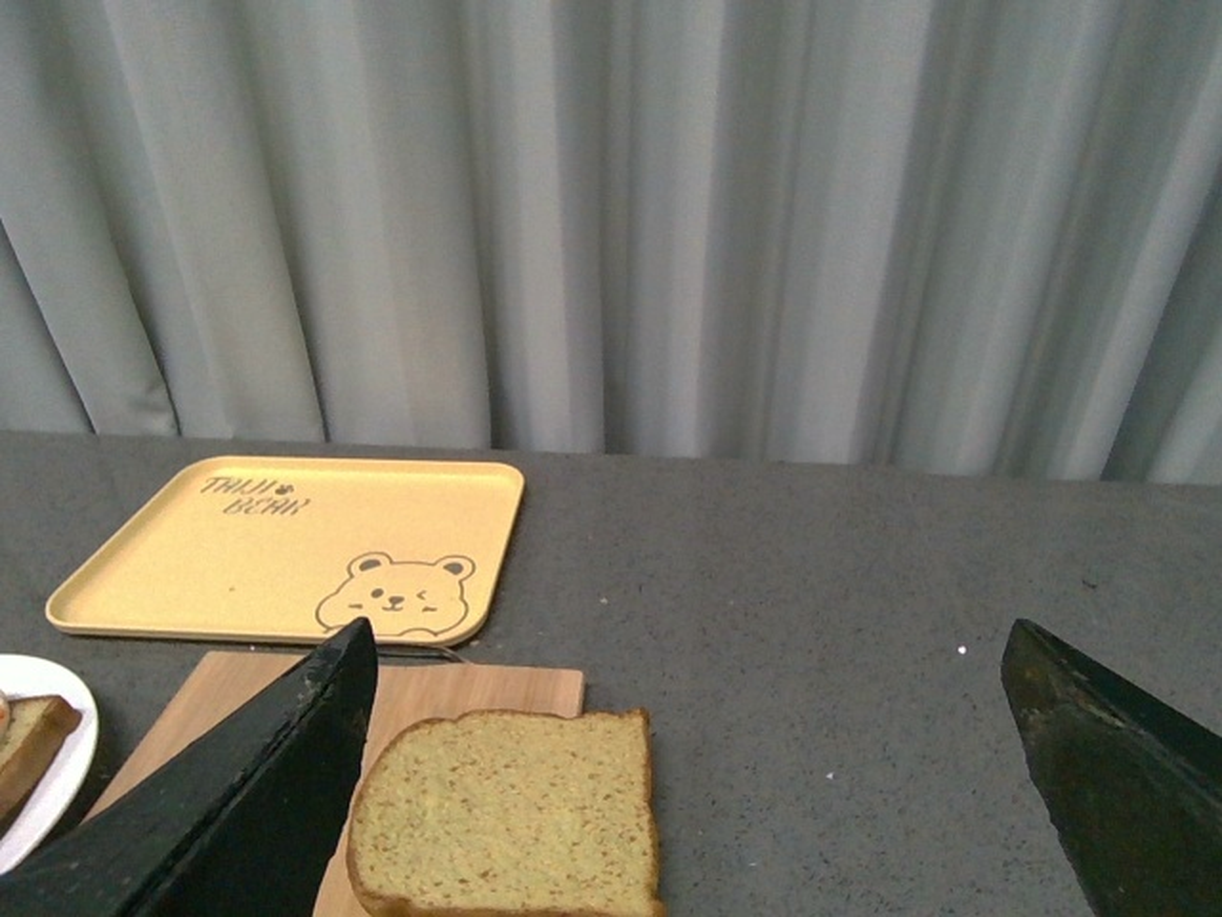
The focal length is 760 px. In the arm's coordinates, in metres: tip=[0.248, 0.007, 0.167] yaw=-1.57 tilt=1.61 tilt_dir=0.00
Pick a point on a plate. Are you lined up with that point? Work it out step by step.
Plate: at (73, 768)
Where the gripper would land if it went straight down: below the picture
Error right in the picture ≈ -0.297 m
Error up in the picture ≈ 0.195 m
Picture right, in the arm's axes = (cos(yaw), sin(yaw)) = (cos(-1.57), sin(-1.57)) = (0.001, -1.000)
Picture up, in the arm's axes = (-sin(yaw), cos(yaw)) = (1.000, 0.001)
Move = error right · picture right + error up · picture up = -0.297 · (0.001, -1.000) + 0.195 · (1.000, 0.001) = (0.195, 0.297) m
New position = tip + move = (0.248, 0.007) + (0.195, 0.297) = (0.443, 0.304) m
Length of the move = √(0.195² + 0.297²) = 0.355 m
Lined up (within 0.02 m)? 0.355 ≥ 0.02, so no
